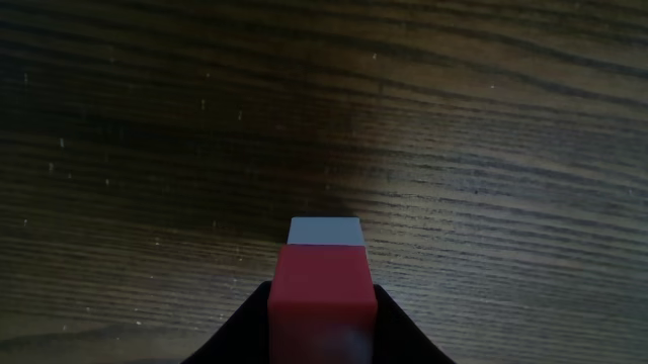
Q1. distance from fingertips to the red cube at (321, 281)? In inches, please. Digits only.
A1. 0.5

